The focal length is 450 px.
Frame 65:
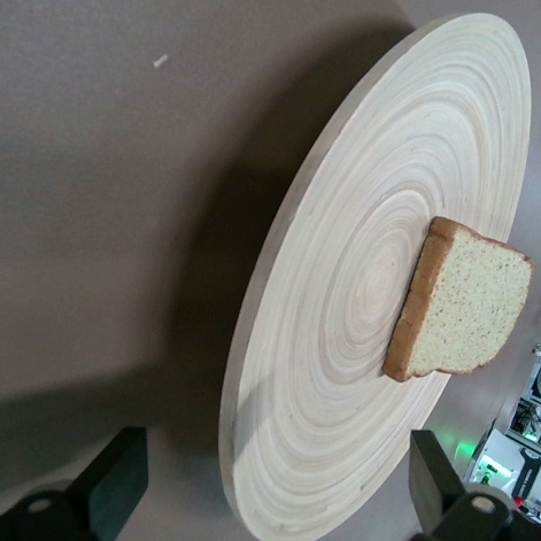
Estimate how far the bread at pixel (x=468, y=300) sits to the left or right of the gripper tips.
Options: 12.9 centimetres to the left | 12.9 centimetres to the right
12.9 centimetres to the right
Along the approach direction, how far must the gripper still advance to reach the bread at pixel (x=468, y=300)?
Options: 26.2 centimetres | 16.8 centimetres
16.8 centimetres
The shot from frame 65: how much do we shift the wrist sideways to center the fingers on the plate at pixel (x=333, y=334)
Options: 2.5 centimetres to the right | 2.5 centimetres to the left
2.5 centimetres to the right
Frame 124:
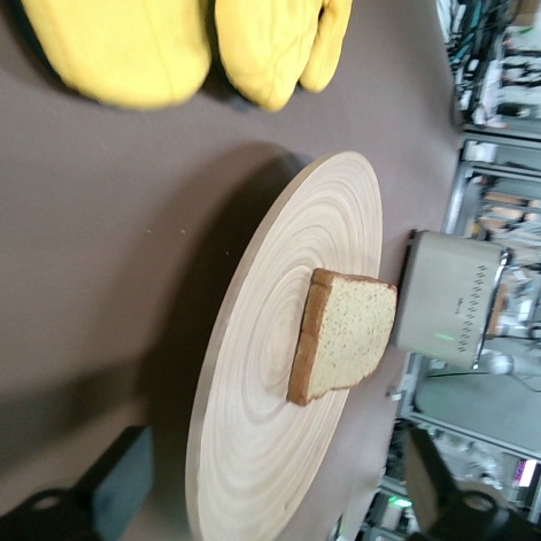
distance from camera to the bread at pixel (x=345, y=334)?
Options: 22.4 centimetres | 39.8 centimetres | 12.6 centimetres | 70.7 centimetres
39.8 centimetres
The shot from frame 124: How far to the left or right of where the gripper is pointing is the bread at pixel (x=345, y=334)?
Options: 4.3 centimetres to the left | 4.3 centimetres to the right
4.3 centimetres to the right
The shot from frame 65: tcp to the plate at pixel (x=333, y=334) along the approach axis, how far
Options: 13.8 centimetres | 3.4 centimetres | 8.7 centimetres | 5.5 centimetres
8.7 centimetres
